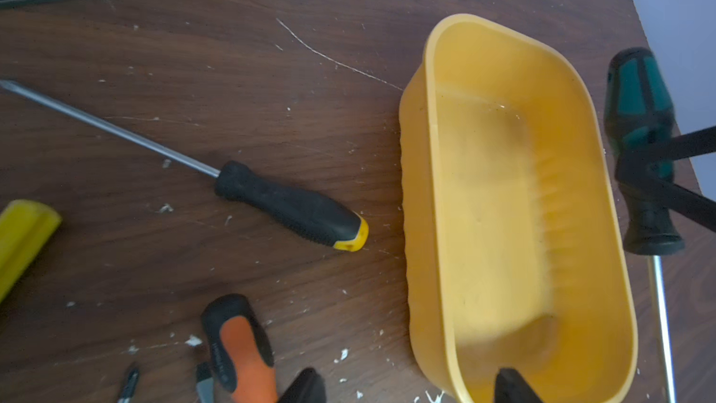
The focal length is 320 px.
If objects in the photo were listed from top to bottom, which of the green-handled screwdriver at (x=638, y=101) or the black-and-yellow screwdriver at (x=311, y=214) would come earlier?
the green-handled screwdriver

Rotate the picture 90 degrees clockwise. Does the green-handled screwdriver at (x=638, y=101) end up above or below the black-and-yellow screwdriver at (x=311, y=214)?
below

If pixels are streamed from the bottom row upward, does the black-and-yellow screwdriver at (x=311, y=214) arrive after the green-handled screwdriver at (x=638, y=101)?
no

After releasing the black-and-yellow screwdriver at (x=311, y=214), which way in the camera image should the wrist move to get to the green-handled screwdriver at (x=638, y=101), right or left?
right

